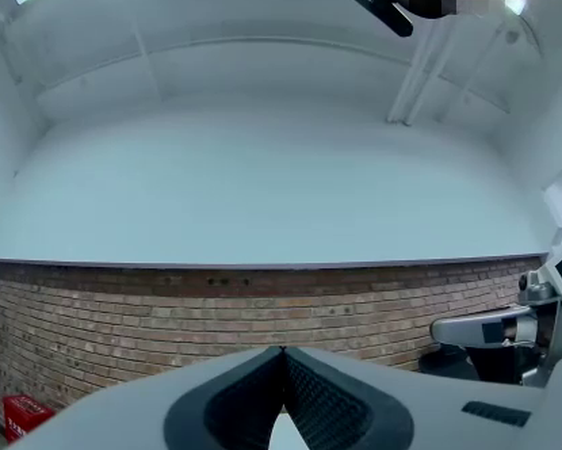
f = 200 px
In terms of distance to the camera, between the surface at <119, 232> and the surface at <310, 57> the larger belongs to the surface at <310, 57>.
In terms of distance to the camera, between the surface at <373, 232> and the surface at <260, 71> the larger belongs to the surface at <260, 71>.
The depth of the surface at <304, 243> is 1073 millimeters.
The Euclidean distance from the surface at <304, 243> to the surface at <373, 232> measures 428 millimeters.
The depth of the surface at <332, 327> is 980 millimeters.
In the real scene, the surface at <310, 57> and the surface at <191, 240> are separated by 1889 millimeters, point to point.
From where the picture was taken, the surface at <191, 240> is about 1045 millimeters away.
